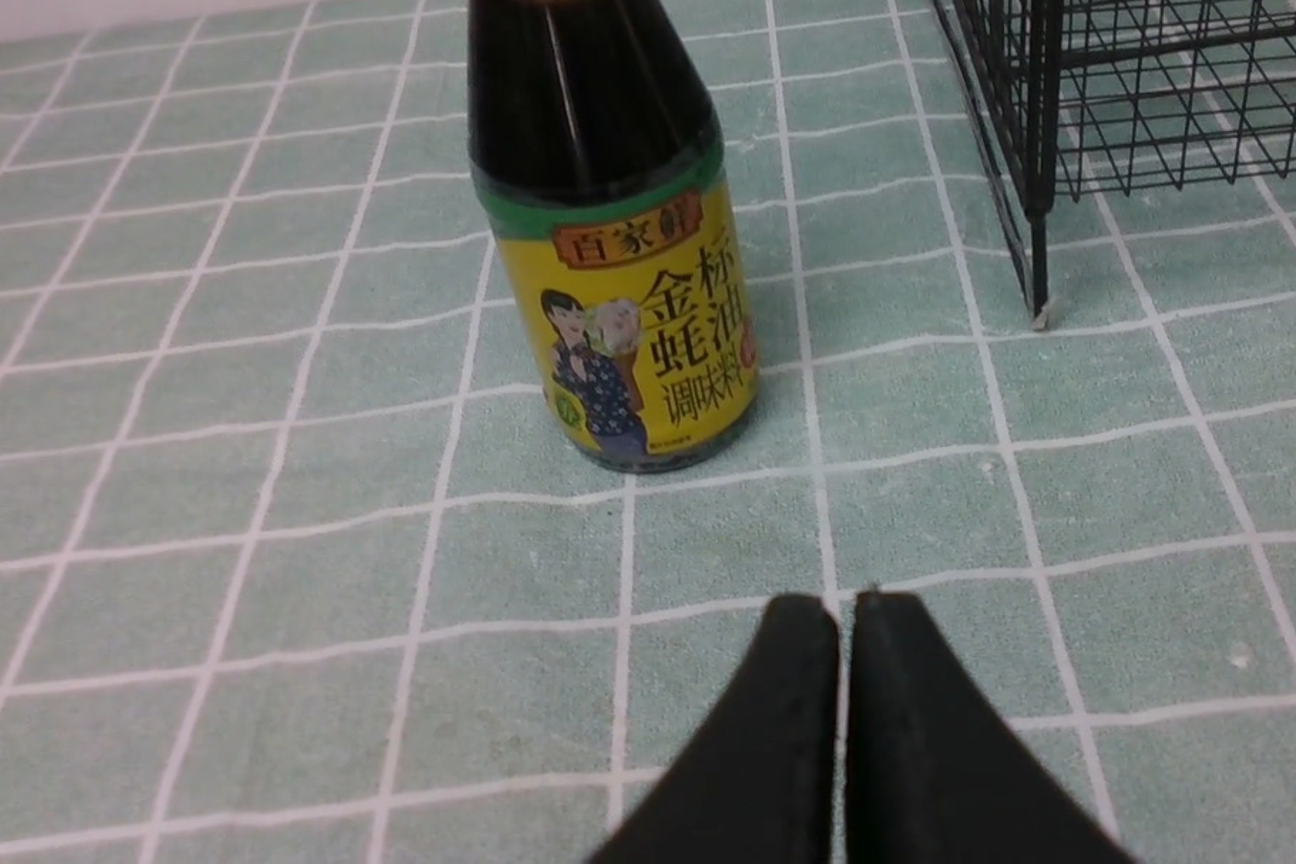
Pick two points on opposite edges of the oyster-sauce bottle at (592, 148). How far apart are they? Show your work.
Real size ≈ 5.3 cm
Edges: (472, 167), (721, 128)
Apparent size = √((721 − 472)² + (167 − 128)²) = 252 px
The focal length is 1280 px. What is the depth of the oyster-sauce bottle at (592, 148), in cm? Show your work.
Distance from the camera = focal length × real size ÷ apparent size = 1280 × 5.3 ÷ 252 = 26.9 cm
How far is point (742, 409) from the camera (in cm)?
32.5
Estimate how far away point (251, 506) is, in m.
0.326
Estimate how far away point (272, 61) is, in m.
0.512
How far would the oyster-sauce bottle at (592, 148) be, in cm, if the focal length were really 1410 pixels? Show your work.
Distance from the camera = focal length × real size ÷ apparent size = 1410 × 5.3 ÷ 252 = 29.7 cm
